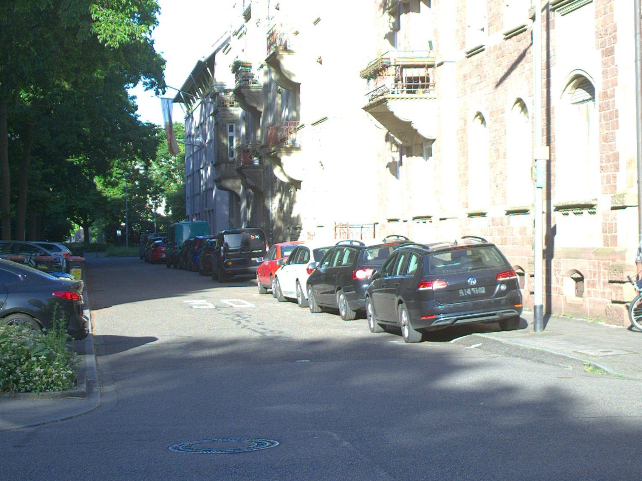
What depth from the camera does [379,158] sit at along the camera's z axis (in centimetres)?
4889

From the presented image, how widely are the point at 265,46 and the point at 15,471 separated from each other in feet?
194

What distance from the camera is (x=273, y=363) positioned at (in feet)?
59.4

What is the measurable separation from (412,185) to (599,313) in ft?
54.3

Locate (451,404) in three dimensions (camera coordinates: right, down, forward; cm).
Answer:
(114, 142, 1269)

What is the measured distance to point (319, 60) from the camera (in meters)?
51.9

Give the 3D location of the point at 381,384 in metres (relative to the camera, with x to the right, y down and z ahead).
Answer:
(0.61, 1.46, 14.85)

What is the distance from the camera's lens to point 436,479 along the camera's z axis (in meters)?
8.45

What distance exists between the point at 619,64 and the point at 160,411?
11.7 m

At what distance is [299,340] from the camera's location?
2196cm

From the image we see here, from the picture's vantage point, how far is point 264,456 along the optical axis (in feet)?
31.9

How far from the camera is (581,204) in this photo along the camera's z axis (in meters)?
24.1

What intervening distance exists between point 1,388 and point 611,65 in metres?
11.8

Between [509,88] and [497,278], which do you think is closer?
[497,278]

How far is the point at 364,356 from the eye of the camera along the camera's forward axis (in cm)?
1884

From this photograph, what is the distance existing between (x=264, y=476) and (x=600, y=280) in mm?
15283

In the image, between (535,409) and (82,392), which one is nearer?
(535,409)

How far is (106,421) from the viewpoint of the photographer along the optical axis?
41.0 ft

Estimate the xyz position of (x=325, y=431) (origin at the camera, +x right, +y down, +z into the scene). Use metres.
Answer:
(0.03, 1.42, 10.87)

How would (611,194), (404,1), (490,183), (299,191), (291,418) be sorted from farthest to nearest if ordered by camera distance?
(299,191), (404,1), (490,183), (611,194), (291,418)

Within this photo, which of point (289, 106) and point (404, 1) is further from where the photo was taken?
point (289, 106)

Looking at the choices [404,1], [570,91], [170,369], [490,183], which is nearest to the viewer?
[170,369]

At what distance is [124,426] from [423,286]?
9.76m
